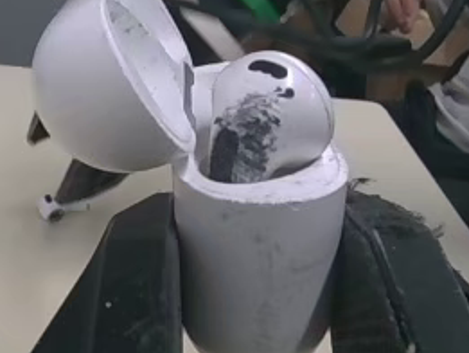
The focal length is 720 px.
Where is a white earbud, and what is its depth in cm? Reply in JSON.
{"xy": [272, 126], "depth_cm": 7.9}
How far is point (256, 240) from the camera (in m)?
0.076
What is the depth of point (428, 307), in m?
0.067
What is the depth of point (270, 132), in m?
0.079
